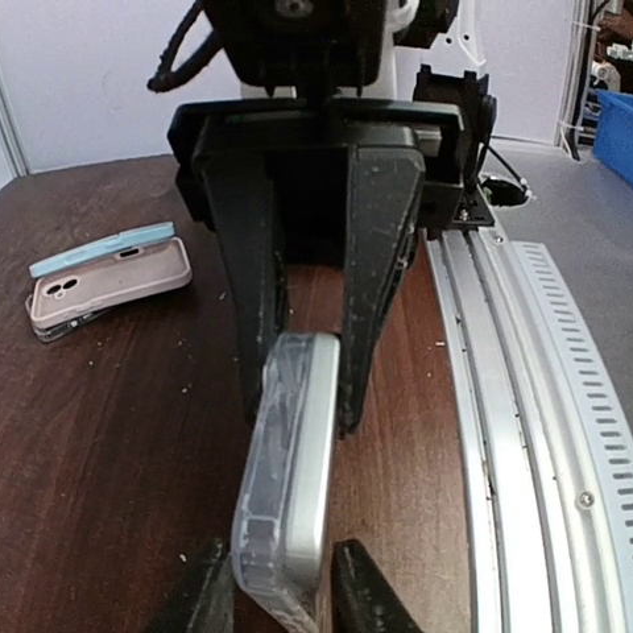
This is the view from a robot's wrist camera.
Question: Suppose the picture is rotated 270 degrees clockwise. Is the phone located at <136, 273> then in the bottom or top half?
Answer: bottom

Question: To bring the light blue case located at <156, 234> to the middle of the view, should the viewport pan left or right?
Answer: left

Question: Turn this picture through a full turn: is the phone then on the left or right of it?
Answer: left

